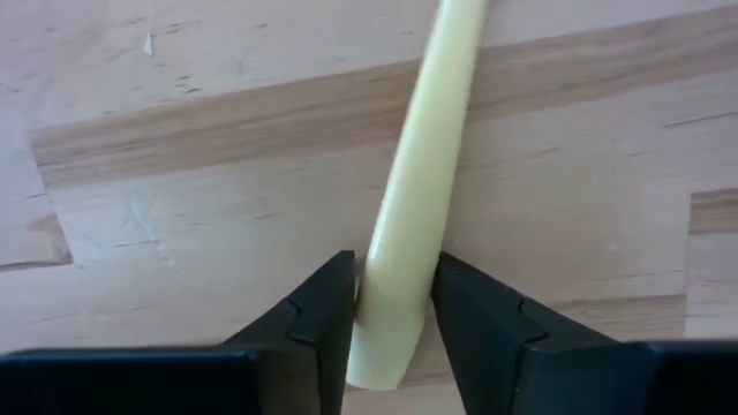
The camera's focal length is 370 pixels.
If you measured from the camera, would the cream handle at [416, 183] or the spot at pixel [573, 334] be closer? -> spot at pixel [573, 334]
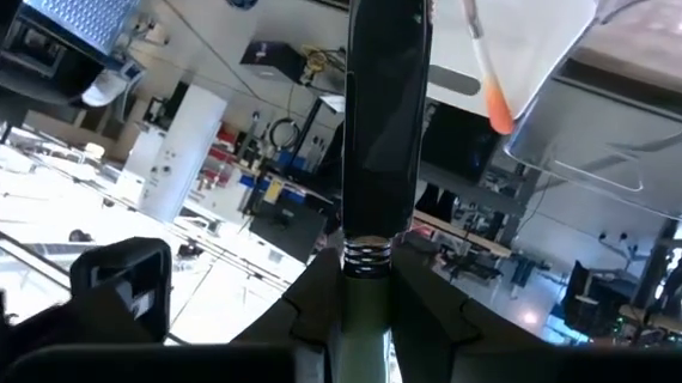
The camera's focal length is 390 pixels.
If you measured from the camera, would the spot at pixel [245, 47] or the silver ringed collar at [367, 256] be closer? -> silver ringed collar at [367, 256]
